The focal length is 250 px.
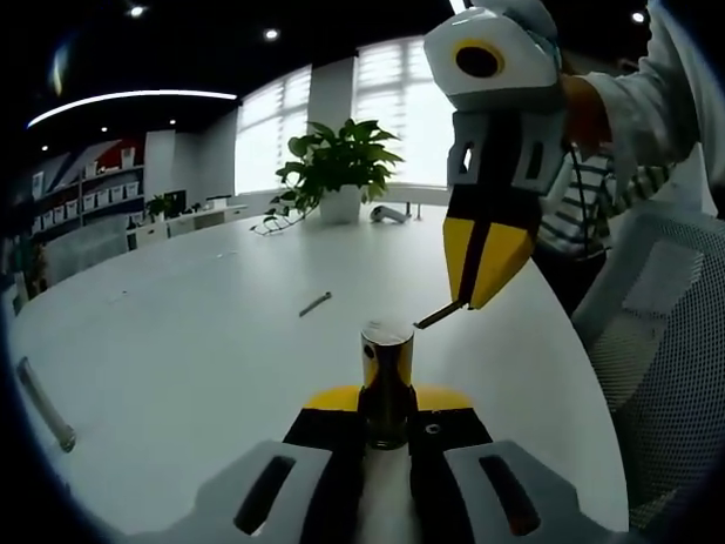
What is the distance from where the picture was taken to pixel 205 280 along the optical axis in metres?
0.33

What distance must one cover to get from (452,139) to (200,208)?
349.4 cm

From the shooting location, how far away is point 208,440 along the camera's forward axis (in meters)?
0.09

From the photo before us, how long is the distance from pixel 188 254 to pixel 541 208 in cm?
64.7

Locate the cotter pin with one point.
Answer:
[434,315]

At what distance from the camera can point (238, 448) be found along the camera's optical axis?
9.2cm

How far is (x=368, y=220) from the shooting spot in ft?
2.94

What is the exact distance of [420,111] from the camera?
208.3cm

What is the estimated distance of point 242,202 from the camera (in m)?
3.62

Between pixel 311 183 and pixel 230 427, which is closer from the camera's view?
pixel 230 427

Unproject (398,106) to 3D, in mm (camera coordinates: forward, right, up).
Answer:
(2169, 338, 1743)

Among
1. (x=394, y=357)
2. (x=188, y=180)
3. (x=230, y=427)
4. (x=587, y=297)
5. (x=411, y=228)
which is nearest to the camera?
(x=394, y=357)

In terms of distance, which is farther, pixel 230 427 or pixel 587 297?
pixel 587 297

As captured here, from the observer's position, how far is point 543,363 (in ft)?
0.46

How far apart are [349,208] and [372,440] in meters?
0.74

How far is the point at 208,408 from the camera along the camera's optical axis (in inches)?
4.47

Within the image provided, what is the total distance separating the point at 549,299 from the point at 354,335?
24.3cm

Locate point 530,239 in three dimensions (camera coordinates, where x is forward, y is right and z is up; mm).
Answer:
(100, 81, 17)
